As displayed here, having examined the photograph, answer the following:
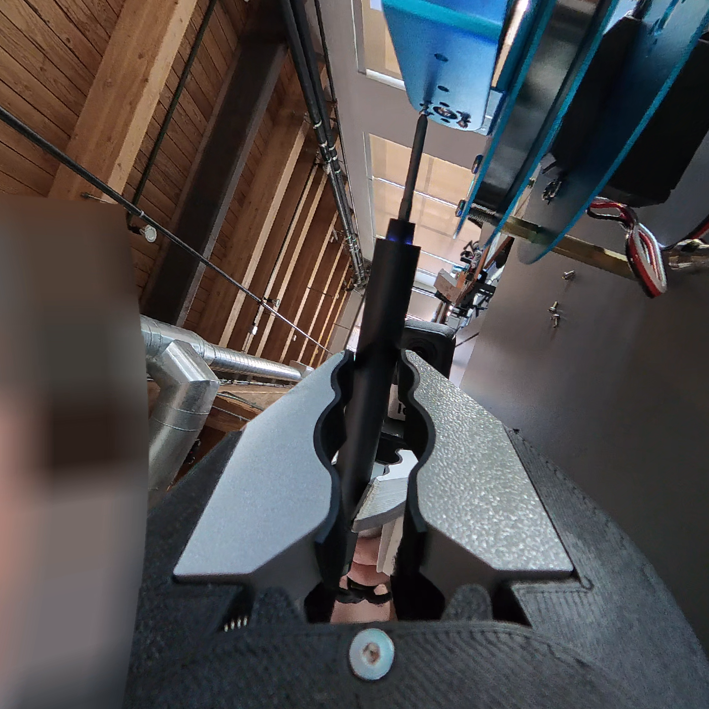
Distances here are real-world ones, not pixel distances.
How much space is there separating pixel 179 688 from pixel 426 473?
53 mm

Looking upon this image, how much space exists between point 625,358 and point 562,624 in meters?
0.116

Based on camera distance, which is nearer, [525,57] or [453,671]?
[453,671]

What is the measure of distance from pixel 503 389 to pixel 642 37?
0.210m

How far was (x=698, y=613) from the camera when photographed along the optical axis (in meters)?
0.072

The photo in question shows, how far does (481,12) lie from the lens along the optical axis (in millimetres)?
75

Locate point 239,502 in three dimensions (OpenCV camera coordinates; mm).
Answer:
(-22, 30, 75)

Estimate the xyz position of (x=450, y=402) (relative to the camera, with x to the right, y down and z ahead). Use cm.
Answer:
(2.6, 1.4, 10.2)

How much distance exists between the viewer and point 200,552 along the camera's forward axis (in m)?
0.066

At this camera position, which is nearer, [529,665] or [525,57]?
[529,665]

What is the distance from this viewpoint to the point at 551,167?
0.127 metres

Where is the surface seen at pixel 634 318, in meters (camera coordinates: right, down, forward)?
(0.106, -0.013, 0.140)

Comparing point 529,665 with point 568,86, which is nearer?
point 529,665

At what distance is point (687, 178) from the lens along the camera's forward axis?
0.142 metres

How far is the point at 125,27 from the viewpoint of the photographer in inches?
100.80

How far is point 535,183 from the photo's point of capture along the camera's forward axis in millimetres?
145

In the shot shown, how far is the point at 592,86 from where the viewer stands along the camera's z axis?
0.102 metres

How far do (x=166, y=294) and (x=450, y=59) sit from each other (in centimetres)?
380.0

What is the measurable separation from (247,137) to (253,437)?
160.54 inches

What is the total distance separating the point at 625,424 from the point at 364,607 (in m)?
0.253

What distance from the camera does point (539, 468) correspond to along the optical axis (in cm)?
7.9
